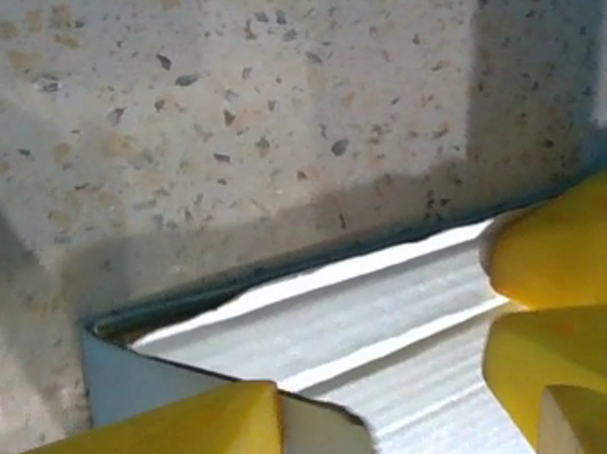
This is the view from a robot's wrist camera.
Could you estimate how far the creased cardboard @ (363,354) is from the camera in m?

0.149

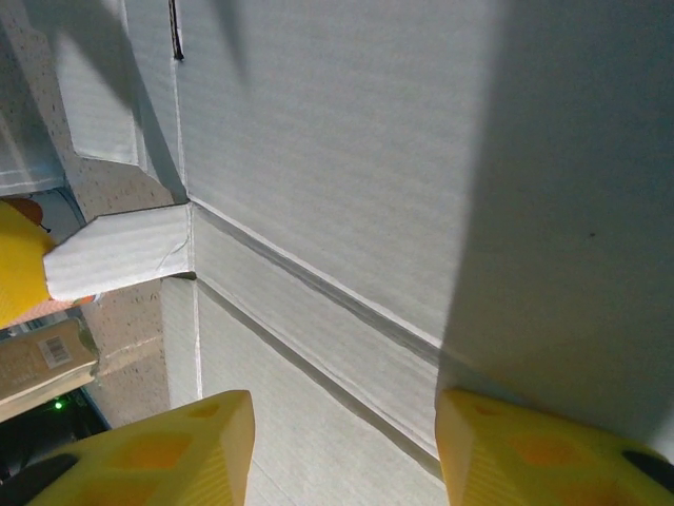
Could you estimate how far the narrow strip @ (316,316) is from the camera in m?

0.117

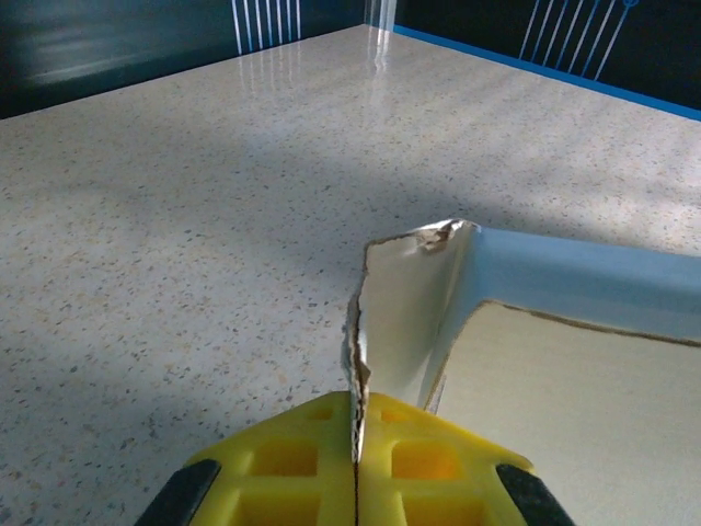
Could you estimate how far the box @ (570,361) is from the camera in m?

0.084

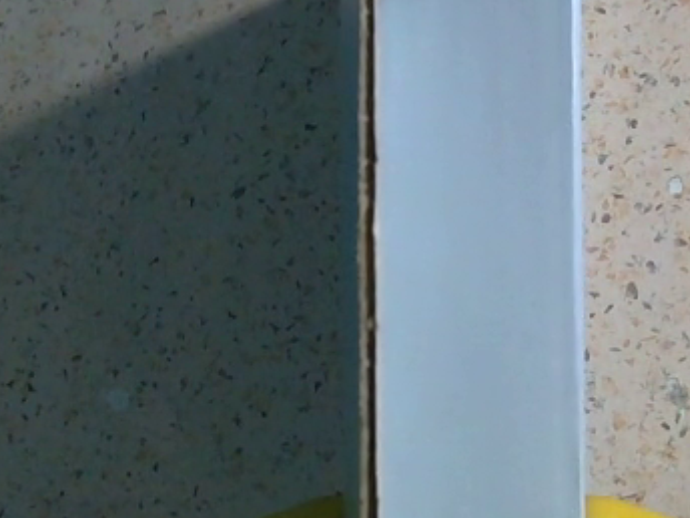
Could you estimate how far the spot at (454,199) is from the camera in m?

0.074

